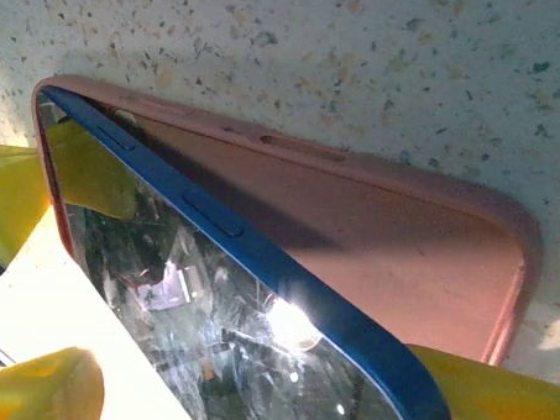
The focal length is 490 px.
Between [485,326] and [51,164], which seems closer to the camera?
[485,326]

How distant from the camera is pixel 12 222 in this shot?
0.512 feet

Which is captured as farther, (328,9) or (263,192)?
(263,192)

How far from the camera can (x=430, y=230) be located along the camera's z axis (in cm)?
10.6

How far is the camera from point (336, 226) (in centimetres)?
11.7

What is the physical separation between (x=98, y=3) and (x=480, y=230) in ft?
0.384

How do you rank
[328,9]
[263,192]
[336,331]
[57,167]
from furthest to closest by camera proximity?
1. [57,167]
2. [263,192]
3. [328,9]
4. [336,331]

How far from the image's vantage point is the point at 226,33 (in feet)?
0.382

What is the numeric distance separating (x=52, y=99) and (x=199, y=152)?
0.052 m

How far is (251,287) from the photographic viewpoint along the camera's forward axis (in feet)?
0.300

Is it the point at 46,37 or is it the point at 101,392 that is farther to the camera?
the point at 46,37

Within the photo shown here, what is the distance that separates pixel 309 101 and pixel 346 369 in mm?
62

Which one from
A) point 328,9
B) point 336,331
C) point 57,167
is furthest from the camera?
point 57,167

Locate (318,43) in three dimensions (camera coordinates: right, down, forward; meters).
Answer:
(0.008, -0.037, 0.106)

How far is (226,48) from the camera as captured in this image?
4.66 inches

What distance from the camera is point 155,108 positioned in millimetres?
133

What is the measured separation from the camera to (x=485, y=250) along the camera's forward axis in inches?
4.03

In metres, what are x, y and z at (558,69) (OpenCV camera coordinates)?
(0.048, -0.024, 0.087)

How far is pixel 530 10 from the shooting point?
0.278 feet

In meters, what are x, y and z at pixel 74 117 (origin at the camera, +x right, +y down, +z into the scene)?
(-0.058, -0.026, 0.131)

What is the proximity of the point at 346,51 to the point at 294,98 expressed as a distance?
17mm

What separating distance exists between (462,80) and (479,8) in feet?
0.044

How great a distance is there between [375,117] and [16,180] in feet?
0.399
